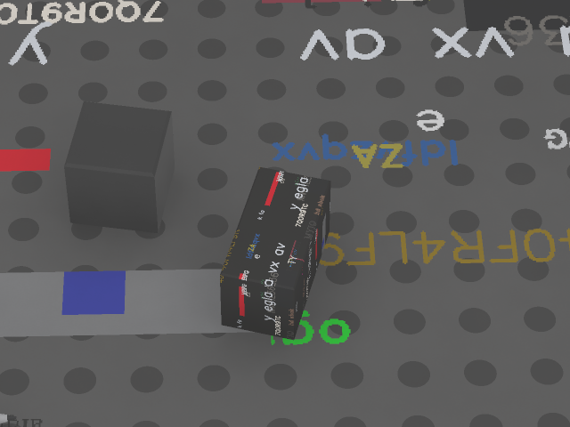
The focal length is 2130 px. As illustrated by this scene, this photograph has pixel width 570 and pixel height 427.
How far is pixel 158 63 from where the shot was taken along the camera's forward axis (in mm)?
1116

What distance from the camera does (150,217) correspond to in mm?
1030

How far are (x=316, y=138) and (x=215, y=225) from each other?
3.02 inches

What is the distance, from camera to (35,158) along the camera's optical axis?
42.19 inches

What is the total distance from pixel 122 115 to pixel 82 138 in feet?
0.079

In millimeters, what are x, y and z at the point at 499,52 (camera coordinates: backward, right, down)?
(-1122, 113, -85)

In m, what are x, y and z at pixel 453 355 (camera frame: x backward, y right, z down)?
(-0.991, 0.078, 0.066)

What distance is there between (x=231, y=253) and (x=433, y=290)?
104mm

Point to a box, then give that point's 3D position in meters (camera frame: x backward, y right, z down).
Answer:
[275, 253], at (-0.981, -0.004, 0.018)

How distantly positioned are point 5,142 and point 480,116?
242mm

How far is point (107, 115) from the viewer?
1031 millimetres

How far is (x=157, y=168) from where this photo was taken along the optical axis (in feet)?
3.319

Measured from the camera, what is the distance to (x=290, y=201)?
1.002 meters

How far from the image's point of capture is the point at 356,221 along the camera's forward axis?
104.5 cm

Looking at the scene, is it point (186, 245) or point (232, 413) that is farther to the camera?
point (186, 245)

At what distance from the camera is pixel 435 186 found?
1060mm
